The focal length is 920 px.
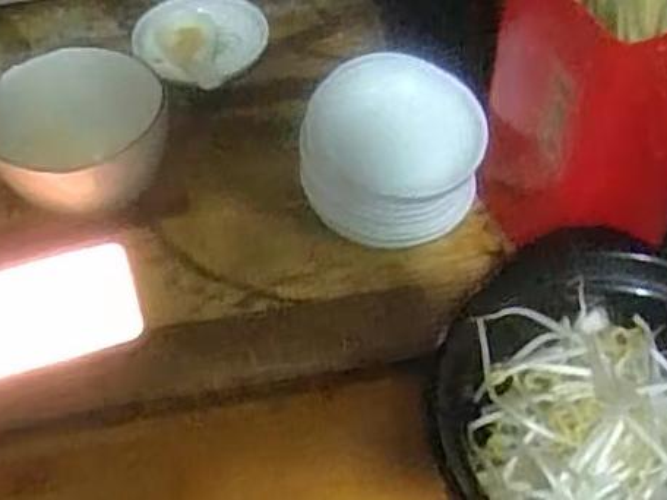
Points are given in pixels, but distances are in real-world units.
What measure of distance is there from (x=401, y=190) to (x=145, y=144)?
152mm

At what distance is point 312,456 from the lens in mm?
452

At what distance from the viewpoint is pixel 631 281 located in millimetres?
431

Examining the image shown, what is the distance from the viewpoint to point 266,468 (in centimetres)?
44.9

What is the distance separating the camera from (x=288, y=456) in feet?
1.49

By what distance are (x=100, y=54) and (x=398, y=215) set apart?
208 mm

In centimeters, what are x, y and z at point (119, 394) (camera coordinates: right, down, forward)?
(-11.0, 7.4, 47.2)

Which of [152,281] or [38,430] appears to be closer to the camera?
[38,430]

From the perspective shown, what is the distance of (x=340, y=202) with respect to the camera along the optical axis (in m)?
0.47

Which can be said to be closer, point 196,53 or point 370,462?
point 370,462

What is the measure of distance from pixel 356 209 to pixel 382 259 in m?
0.06

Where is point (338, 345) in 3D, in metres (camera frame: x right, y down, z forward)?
(0.003, 0.051, 0.484)

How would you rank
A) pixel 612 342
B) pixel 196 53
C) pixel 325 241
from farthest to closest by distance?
pixel 196 53, pixel 325 241, pixel 612 342

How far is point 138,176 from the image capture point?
530 millimetres

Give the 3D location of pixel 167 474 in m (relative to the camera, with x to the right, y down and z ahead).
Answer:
(-0.082, 0.110, 0.451)

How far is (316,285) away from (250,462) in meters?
0.11

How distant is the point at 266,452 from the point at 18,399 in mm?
129

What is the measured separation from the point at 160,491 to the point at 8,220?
0.20m

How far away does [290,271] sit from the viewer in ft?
1.69

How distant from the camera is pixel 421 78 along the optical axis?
1.667 ft

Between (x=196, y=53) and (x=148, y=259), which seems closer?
(x=148, y=259)

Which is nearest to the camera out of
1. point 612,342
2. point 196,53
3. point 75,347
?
point 612,342

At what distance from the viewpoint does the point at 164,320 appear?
498 mm
